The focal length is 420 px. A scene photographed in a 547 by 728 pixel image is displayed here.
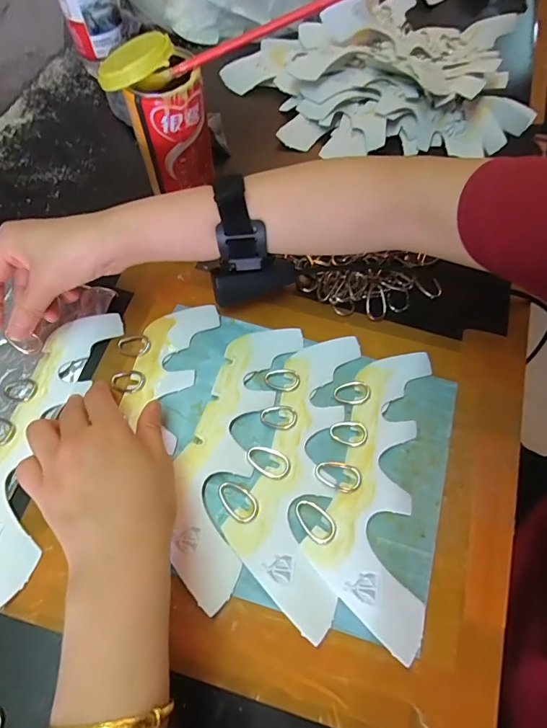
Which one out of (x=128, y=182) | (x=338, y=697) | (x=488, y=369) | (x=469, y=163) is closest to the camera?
(x=338, y=697)

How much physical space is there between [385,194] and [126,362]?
24.4cm

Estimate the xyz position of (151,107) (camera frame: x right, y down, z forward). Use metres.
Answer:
(-0.096, -0.202, 0.333)

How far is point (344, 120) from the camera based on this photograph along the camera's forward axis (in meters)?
0.482

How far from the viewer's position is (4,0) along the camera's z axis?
448 mm

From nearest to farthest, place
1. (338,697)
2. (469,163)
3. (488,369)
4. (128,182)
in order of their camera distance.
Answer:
(338,697)
(469,163)
(488,369)
(128,182)

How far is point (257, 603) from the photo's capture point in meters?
0.290

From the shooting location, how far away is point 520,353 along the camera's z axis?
1.233 ft

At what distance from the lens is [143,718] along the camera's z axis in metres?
0.189

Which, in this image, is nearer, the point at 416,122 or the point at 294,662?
the point at 294,662

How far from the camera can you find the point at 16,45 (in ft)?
1.565

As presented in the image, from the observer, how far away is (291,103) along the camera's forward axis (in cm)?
49.1

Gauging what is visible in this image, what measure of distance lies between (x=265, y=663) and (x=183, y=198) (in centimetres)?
31.7

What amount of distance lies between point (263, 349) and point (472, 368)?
0.181 meters

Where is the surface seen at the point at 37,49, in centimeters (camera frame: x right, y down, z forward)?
(-28.2, -37.6, 50.6)

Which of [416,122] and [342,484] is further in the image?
[416,122]

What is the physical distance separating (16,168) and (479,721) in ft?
2.031

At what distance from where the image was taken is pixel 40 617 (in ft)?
0.936

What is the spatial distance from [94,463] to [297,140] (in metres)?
0.402

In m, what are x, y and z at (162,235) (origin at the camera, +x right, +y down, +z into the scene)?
(-0.080, -0.092, 0.304)

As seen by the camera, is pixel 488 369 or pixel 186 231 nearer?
pixel 186 231

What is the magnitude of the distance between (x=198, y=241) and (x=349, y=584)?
0.876 ft

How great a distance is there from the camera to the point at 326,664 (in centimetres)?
27.5
